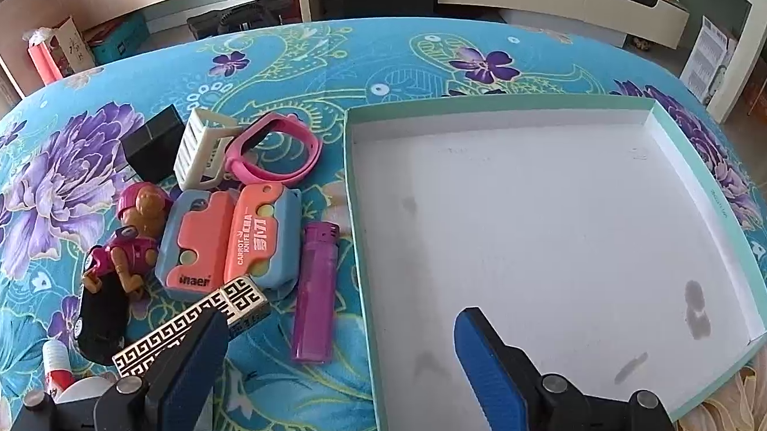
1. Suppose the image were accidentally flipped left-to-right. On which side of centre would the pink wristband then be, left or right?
right
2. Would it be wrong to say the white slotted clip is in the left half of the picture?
no
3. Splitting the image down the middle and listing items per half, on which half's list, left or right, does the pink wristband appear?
left
